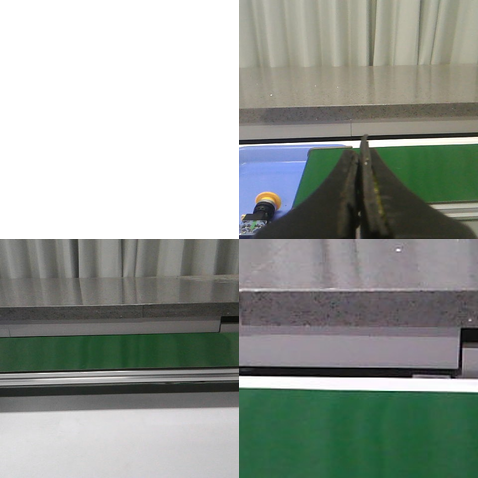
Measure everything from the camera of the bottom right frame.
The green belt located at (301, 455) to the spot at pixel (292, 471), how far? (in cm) 1.8
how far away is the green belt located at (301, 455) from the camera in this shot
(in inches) 14.2
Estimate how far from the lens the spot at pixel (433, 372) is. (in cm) 61.2
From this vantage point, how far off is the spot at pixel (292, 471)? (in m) 0.344
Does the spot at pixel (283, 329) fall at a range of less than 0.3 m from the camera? Nope.
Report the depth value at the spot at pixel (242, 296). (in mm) 587
